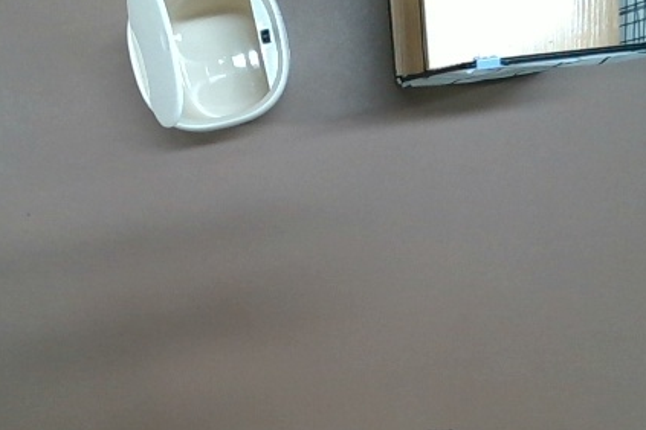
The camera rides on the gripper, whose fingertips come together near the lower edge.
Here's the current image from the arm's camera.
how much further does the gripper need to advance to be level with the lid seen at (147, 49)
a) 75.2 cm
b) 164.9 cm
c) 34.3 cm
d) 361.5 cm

c)

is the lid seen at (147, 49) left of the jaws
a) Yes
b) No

a)

